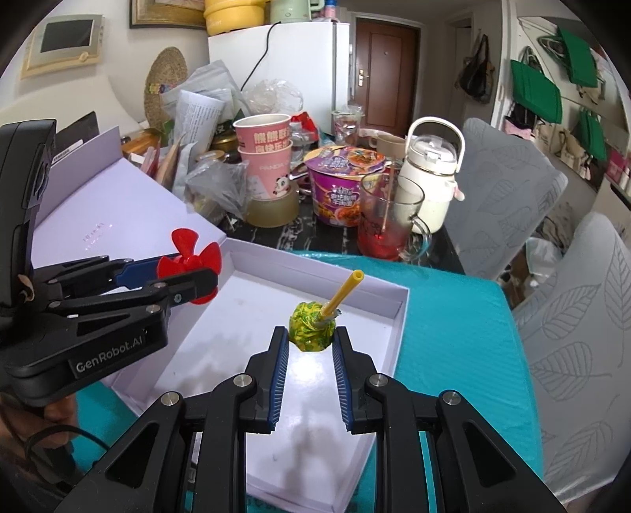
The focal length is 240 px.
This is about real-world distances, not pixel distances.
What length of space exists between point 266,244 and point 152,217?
183 mm

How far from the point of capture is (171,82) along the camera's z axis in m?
0.40

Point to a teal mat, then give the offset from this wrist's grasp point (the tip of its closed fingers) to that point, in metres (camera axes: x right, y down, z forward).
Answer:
(454, 335), offset (0.169, 0.042, 0.115)

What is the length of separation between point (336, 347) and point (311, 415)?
13.8 cm

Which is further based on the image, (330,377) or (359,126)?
(359,126)

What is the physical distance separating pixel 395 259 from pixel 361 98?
141.16 inches

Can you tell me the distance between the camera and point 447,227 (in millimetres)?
626

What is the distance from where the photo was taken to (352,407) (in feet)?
0.21

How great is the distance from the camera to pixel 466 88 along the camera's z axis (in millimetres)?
1201

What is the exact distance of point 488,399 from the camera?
184 millimetres

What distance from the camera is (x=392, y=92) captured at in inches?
106.87

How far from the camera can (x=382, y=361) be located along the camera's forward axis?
0.760 ft

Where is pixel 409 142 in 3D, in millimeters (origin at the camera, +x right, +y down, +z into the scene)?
(158, -204, 328)

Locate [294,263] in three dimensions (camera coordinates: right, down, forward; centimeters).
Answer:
(-1.7, -0.7, 26.9)

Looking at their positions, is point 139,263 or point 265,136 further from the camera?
point 265,136

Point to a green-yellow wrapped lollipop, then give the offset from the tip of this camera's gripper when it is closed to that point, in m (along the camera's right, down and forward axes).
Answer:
(312, 325), offset (0.000, -0.011, -0.022)

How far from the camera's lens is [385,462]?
0.138 ft

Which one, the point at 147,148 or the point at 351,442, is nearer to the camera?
the point at 351,442

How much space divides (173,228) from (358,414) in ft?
0.90
